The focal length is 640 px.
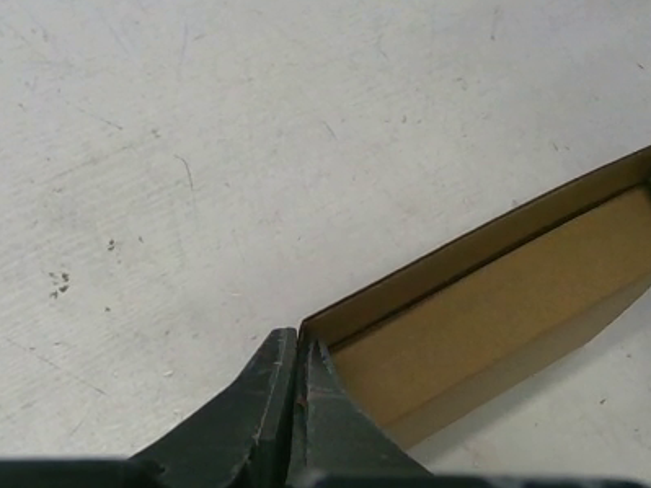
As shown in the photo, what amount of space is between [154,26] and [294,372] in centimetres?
25.4

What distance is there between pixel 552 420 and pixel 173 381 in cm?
14.9

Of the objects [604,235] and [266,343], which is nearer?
[266,343]

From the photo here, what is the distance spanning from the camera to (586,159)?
302mm

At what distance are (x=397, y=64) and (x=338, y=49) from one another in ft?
0.10

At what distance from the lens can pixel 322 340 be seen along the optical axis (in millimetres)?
152

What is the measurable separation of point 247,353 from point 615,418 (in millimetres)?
148

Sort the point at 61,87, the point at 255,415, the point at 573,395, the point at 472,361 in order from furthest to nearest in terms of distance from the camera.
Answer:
the point at 61,87 > the point at 573,395 > the point at 472,361 > the point at 255,415

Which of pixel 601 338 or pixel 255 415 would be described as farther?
pixel 601 338

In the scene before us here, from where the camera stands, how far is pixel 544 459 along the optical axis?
9.51 inches

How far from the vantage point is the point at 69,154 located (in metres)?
0.29

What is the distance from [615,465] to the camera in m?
0.24

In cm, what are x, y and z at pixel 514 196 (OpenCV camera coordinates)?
(8.5, -2.1, 29.1)

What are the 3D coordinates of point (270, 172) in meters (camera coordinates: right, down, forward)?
(-0.025, -0.032, 0.288)

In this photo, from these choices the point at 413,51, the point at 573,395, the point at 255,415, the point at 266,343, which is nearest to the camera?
the point at 255,415

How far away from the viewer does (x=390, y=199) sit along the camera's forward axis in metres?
0.29

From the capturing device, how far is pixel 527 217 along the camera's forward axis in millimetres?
180

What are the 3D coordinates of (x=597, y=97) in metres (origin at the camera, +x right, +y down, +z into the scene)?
(0.133, -0.072, 0.318)

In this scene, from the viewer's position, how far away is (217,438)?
0.277 feet

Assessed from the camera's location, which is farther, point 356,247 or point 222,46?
point 222,46

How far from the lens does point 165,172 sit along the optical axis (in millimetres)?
285

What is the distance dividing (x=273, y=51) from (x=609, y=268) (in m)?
0.20

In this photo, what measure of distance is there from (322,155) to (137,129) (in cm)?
8.5
